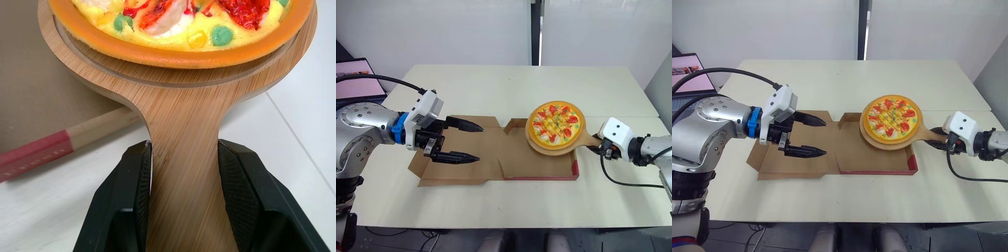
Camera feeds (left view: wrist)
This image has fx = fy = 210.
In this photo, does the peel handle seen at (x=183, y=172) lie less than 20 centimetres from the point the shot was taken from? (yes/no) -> Yes.
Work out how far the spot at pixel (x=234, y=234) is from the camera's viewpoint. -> Depth: 7.7 centimetres.
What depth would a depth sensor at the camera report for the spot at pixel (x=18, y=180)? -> I'd estimate 14.1 centimetres.
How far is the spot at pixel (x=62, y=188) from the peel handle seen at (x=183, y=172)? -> Estimated: 10.5 centimetres.
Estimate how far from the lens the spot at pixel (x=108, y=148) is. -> Depth: 16.9 centimetres.
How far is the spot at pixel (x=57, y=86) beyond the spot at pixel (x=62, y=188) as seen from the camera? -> Roughly 2.8 centimetres farther from the camera.
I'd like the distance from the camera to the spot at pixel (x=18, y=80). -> Somewhere near 16.7 centimetres.
